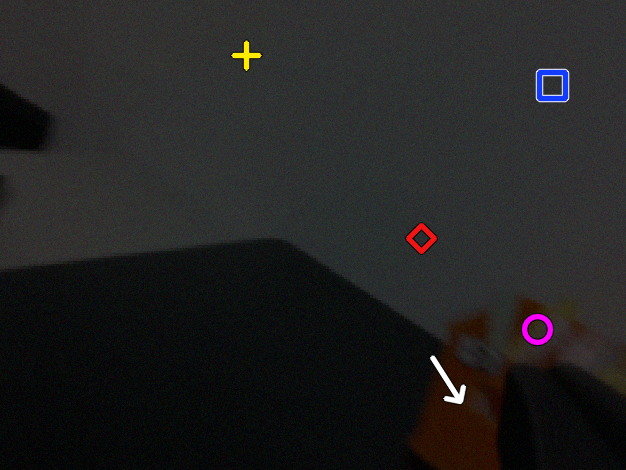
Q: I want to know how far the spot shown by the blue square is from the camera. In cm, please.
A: 61.0
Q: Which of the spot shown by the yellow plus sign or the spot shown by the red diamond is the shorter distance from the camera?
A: spot shown by the red diamond
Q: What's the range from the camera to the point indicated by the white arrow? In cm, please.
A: 49.4
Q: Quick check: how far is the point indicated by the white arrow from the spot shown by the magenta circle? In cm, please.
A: 8.7
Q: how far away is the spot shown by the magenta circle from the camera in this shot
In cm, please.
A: 49.2
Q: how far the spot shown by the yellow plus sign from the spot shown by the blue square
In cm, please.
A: 49.6
